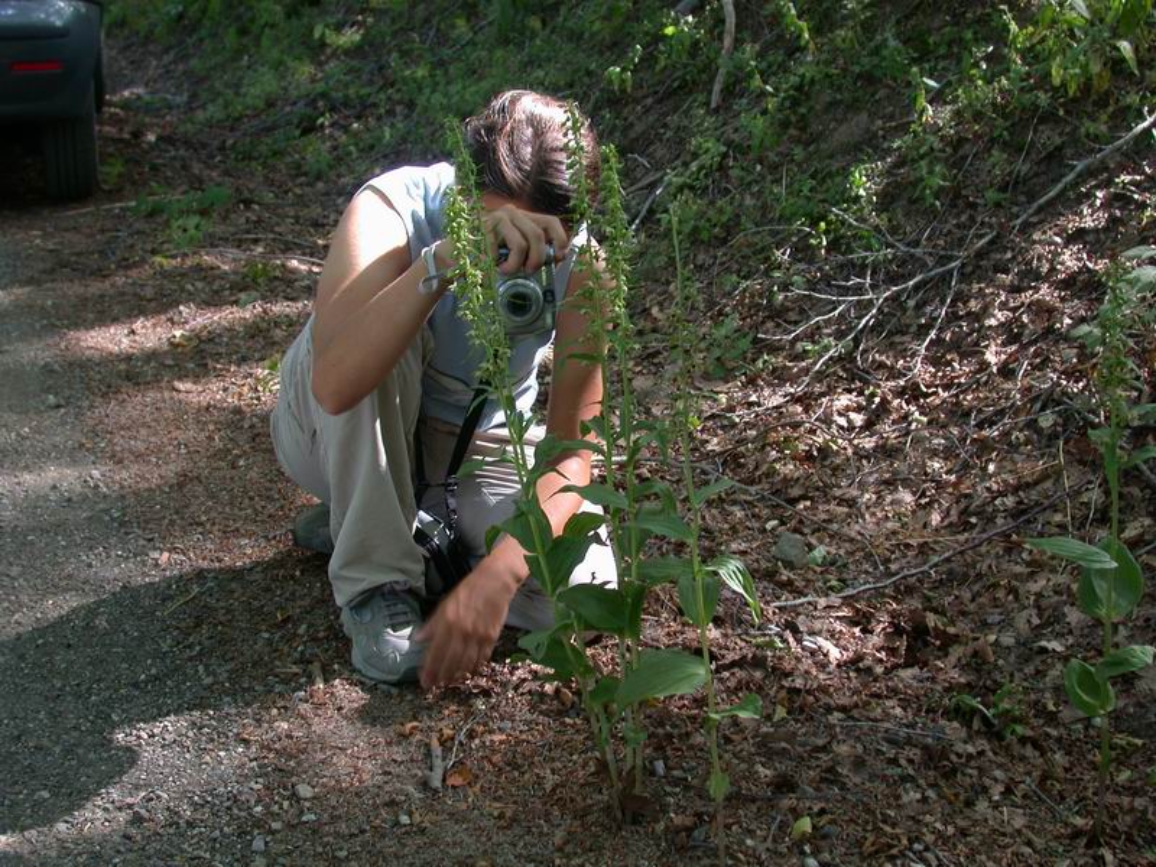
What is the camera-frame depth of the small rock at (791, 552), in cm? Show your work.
Opposite edges: (791, 532), (791, 567)
Actual size across the view ≈ 9.9 cm
Size in the image = 567 - 532 = 35 px
Focal length ≈ 1290 px
Distance = focal length · actual size / size in the image = 1290 · 9.9 / 35 = 364.9 cm
